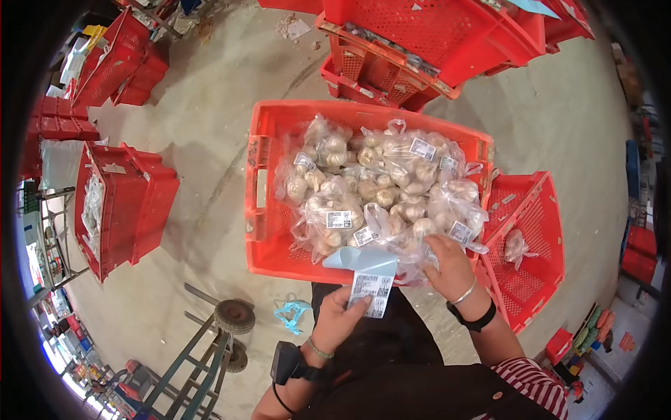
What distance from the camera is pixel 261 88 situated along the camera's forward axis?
0.94 metres

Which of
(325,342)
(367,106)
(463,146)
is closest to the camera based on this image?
(325,342)

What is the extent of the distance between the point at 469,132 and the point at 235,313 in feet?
4.38

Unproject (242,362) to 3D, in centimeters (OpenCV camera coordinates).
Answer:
(-67.1, 99.3, 104.1)

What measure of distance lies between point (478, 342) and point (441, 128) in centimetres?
49.2

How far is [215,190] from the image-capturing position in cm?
100.4

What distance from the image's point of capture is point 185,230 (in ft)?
3.26

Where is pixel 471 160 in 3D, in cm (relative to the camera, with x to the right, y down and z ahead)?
(35.8, -14.4, 50.8)

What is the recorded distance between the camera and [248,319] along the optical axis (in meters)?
1.01

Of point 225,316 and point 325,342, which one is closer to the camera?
point 325,342

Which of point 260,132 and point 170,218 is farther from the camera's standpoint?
point 170,218

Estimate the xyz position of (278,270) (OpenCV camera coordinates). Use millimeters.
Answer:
(-160, 145, 503)

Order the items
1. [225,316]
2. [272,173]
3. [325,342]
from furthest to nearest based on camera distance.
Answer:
[225,316]
[272,173]
[325,342]

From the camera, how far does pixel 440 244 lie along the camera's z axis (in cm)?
34.5

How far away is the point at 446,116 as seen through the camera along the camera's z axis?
99.0 cm

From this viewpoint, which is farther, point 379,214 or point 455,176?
point 455,176

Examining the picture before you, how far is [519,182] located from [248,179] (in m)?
0.93

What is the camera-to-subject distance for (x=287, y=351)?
0.25m

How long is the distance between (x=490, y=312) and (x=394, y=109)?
45.4cm

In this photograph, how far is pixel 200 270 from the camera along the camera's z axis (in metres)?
1.08

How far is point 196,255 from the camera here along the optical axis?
3.447 ft

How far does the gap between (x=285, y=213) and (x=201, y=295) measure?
105.8 centimetres

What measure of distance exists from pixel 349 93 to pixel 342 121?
0.48 metres
